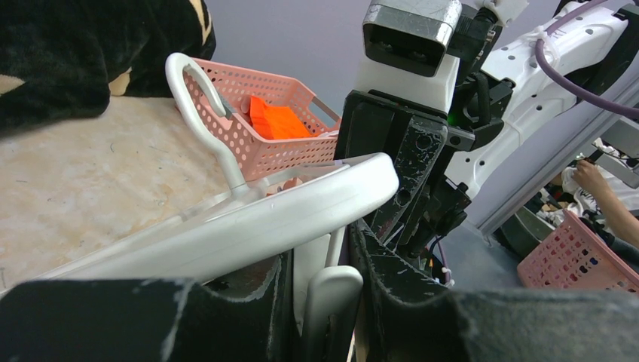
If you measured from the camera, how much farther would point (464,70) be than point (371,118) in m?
Point (464,70) is farther by 0.04 metres.
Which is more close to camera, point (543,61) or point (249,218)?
Point (249,218) is closer to the camera.
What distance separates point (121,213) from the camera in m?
Somewhere near 0.33 metres.
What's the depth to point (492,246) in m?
Maybe 0.80 metres.
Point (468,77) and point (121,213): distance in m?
Straight line: 0.35 metres.
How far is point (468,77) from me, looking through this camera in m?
Depth: 0.28 metres.
